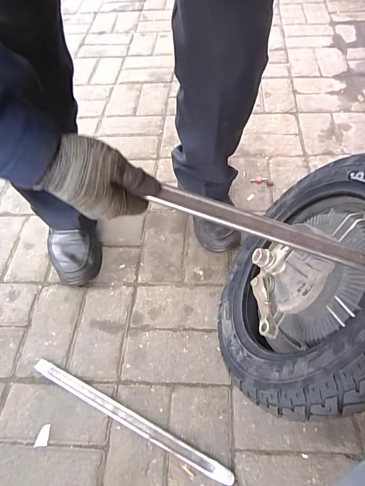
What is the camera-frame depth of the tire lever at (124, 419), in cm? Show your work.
Edges: (36, 363), (234, 481)
Real size parallel to the image plane ~ 38.1 cm
Size in pixels = sqrt((234 - 36)**2 + (481 - 363)**2) = 230 px
Focal length ~ 330 px
Depth = focal length * real size / size in pixels = 330 * 38.1 / 230 = 54.7 cm
